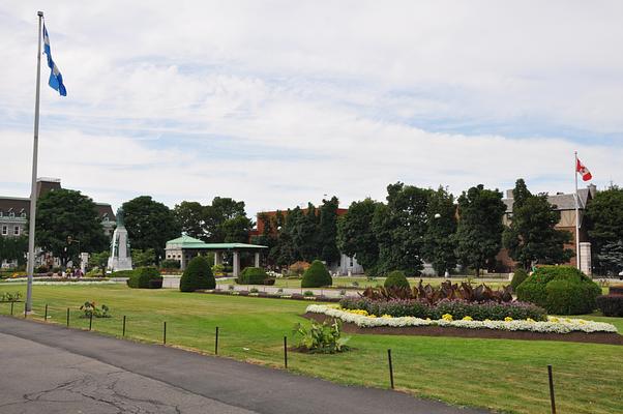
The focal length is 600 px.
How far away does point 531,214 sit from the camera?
6569cm

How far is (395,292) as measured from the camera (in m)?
22.1

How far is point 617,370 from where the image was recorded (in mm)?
12805

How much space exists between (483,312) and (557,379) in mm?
7736

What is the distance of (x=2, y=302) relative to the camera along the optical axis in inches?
1272

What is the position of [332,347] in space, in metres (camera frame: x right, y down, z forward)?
(0.52, 3.46, 14.73)

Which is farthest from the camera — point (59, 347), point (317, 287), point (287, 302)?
point (317, 287)

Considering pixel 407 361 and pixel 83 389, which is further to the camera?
pixel 407 361

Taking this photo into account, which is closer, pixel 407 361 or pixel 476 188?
pixel 407 361

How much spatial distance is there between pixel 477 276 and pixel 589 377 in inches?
2439

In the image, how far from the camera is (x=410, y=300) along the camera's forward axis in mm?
20969

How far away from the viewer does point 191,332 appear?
1973cm

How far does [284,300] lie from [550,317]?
1946cm

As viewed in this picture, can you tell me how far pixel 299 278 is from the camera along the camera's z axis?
75.1 meters

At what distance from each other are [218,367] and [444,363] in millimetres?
5001

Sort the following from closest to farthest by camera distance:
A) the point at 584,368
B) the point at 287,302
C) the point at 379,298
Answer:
the point at 584,368, the point at 379,298, the point at 287,302

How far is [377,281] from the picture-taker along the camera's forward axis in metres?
67.6

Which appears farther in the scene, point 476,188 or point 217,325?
point 476,188

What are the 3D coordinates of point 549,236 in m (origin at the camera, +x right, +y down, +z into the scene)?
(26.23, 3.26, 65.94)

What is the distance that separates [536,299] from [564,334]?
26.0 feet

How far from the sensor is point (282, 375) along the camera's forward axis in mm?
11633

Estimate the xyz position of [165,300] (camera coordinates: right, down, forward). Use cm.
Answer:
(-876, 560, 3572)

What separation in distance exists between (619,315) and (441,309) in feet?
30.8
